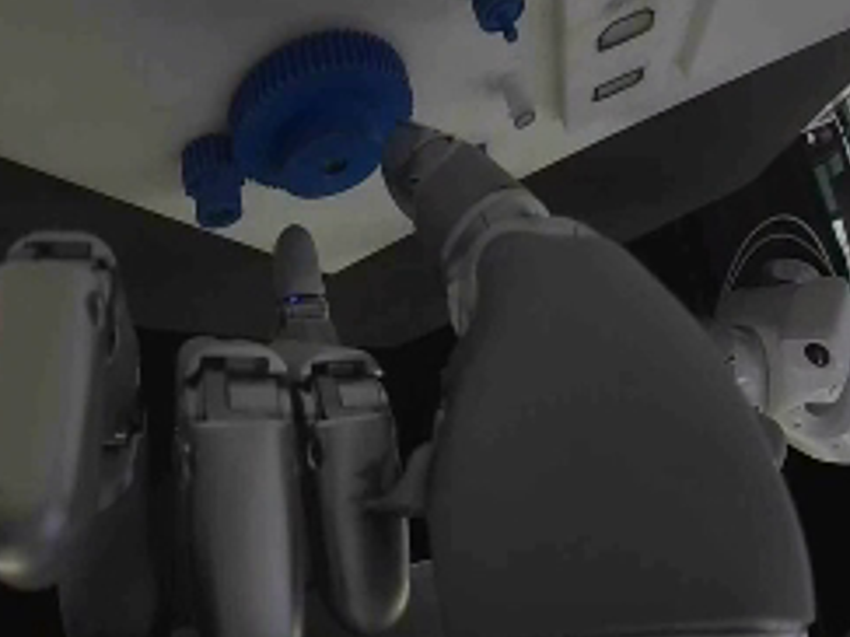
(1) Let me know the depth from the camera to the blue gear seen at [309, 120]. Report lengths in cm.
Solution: 13.3
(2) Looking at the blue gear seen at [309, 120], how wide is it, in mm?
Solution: 56
